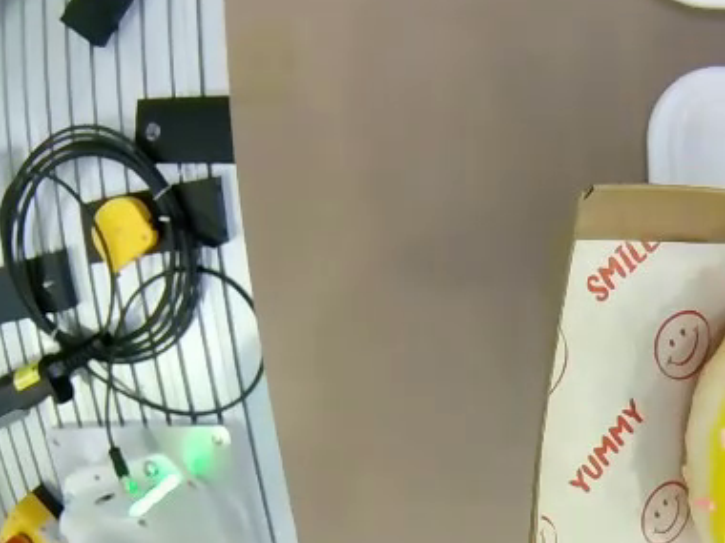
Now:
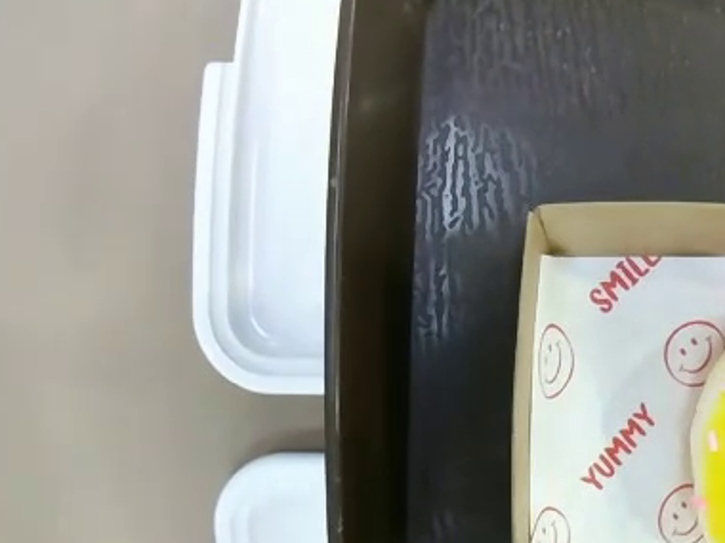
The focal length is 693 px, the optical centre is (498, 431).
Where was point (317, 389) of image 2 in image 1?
out of view
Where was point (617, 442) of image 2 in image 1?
moved
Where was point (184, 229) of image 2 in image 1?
out of view
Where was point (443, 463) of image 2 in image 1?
out of view
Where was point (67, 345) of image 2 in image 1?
out of view
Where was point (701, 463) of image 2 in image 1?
moved
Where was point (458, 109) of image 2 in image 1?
out of view
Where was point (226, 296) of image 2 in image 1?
out of view
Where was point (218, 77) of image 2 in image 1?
out of view
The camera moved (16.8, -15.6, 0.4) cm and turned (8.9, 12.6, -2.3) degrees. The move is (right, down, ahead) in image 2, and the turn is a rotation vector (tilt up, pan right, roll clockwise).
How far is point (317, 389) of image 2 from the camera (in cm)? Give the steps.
Match in image 1: out of view, so can't triangulate
Depth: about 36.2 cm
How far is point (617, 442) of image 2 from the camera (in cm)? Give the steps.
Match in image 1: it moved, so can't triangulate
Depth: about 15.8 cm
